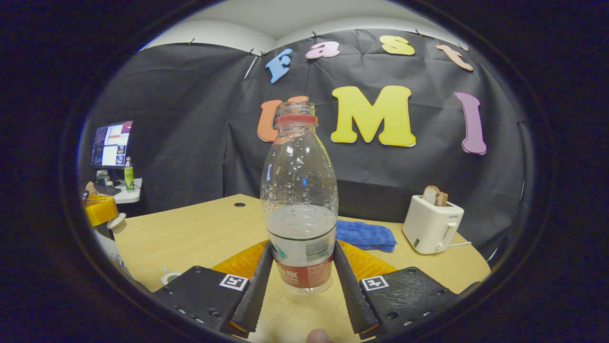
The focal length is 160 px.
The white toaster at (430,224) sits 11.9 in from the camera.
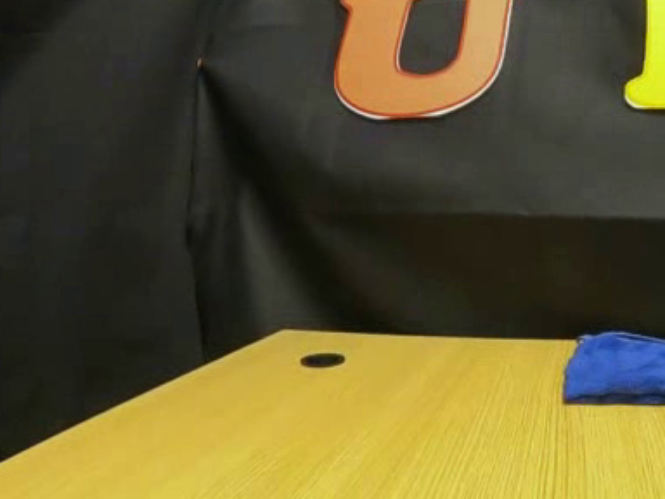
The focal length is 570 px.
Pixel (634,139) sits 21.2 in from the camera.
